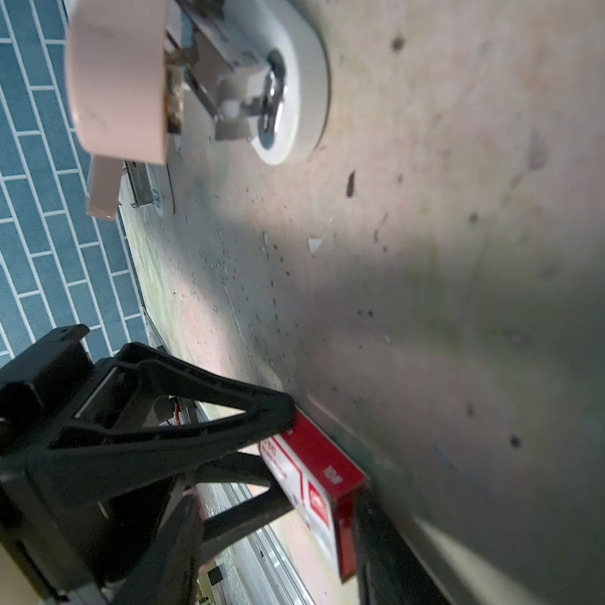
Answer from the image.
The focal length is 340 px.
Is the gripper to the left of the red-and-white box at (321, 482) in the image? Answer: Yes.
